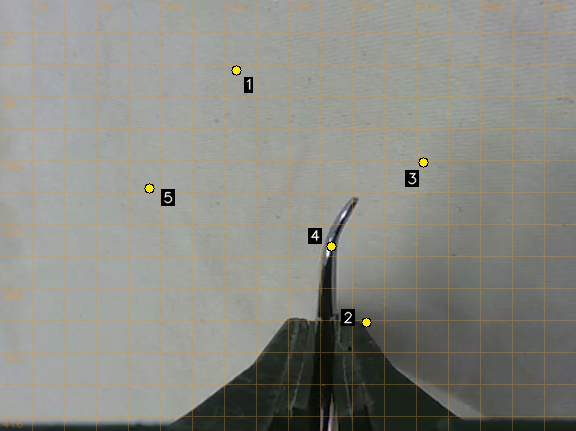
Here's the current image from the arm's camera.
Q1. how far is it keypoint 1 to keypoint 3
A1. 2.0 in

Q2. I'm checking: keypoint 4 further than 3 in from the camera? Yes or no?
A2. yes

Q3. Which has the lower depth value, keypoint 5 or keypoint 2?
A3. keypoint 2

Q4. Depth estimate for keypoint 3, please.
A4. 4.7 in

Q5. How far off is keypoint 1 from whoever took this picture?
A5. 5.4 in

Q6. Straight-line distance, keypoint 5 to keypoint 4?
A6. 2.5 in

